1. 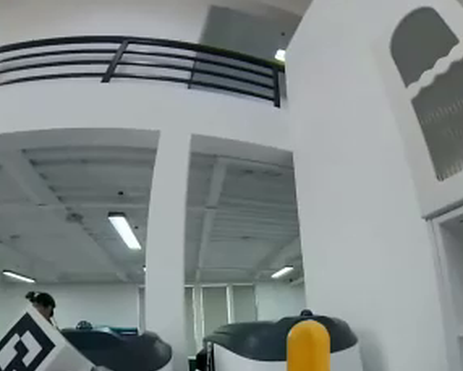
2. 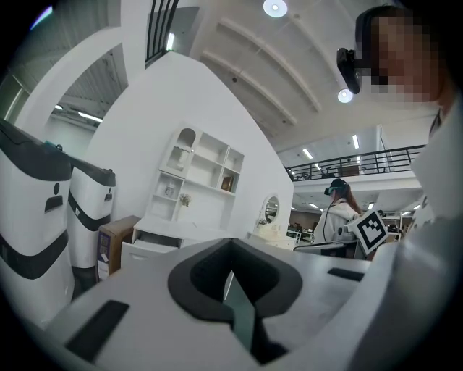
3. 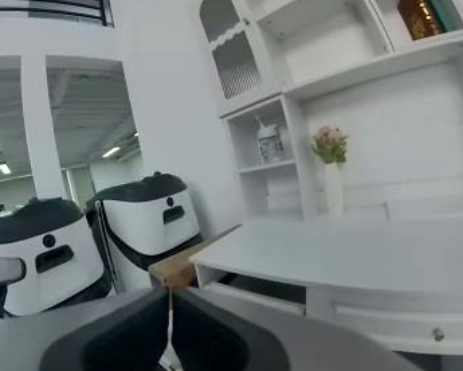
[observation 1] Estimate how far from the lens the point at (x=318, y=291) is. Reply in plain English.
Relative to the camera, the point at (x=318, y=291) sits at a depth of 1.27 meters.
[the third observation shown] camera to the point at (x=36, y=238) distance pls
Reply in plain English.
Relative to the camera, the point at (x=36, y=238) sits at a depth of 0.52 meters.
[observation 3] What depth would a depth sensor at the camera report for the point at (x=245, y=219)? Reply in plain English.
The depth of the point at (x=245, y=219) is 0.97 meters.
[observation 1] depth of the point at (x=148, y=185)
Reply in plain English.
The point at (x=148, y=185) sits 2.90 meters from the camera.
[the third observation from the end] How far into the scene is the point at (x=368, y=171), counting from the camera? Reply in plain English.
In camera coordinates, the point at (x=368, y=171) has a depth of 1.00 meters.
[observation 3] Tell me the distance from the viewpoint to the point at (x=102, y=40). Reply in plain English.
Measured from the camera, the point at (x=102, y=40) is 1.54 meters away.
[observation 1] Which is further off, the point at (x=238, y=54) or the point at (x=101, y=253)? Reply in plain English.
Depth comparison of the point at (x=238, y=54) and the point at (x=101, y=253): the farther is the point at (x=101, y=253).
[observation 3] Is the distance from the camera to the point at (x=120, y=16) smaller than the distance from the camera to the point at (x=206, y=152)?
No.
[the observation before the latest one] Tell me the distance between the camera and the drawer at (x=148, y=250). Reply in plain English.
The distance between the lens and the drawer at (x=148, y=250) is 0.47 meters.
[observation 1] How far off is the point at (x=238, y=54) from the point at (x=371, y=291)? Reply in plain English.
Measured in 3D, the distance from the point at (x=371, y=291) to the point at (x=238, y=54) is 2.76 meters.
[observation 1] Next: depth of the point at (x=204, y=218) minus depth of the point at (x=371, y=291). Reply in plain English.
Along the optical axis, the point at (x=204, y=218) is offset behind the point at (x=371, y=291) by 2.63 meters.
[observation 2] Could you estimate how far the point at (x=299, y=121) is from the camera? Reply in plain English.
As far as I can tell, the point at (x=299, y=121) is 5.21 meters from the camera.
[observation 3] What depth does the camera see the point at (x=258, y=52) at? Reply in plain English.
The point at (x=258, y=52) lies at roughly 0.74 meters from the camera.
